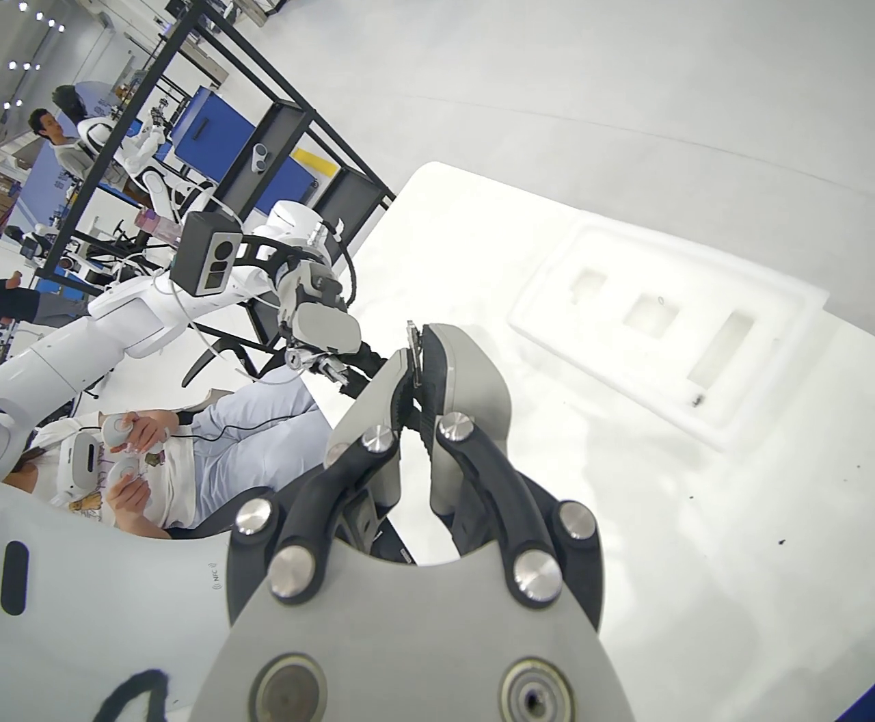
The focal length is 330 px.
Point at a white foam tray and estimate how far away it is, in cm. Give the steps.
Position in the image: (691, 329)
Edges: (618, 390), (703, 246)
Apparent size = sqrt((703 - 618)^2 + (390 - 246)^2) = 167 px
True size: about 20.6 cm
Depth = focal length * true size / apparent size = 330 * 20.6 / 167 = 40.7 cm
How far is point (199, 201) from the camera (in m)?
2.284
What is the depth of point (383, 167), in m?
1.867
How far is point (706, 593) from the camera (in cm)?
32.0
